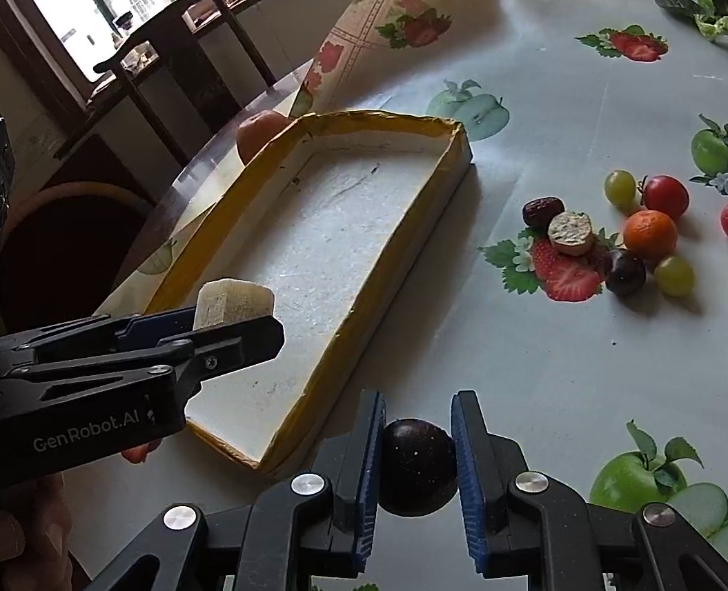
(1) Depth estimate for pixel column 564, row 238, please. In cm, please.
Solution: Estimated at 24.5 cm.
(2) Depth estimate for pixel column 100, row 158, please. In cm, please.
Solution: Estimated at 109.2 cm.
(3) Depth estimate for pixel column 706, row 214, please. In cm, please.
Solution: Estimated at 22.0 cm.
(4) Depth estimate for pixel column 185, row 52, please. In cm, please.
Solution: Estimated at 101.6 cm.
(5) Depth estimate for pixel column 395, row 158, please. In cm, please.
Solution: Estimated at 37.4 cm.
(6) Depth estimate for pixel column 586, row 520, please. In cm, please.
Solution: Estimated at 6.0 cm.
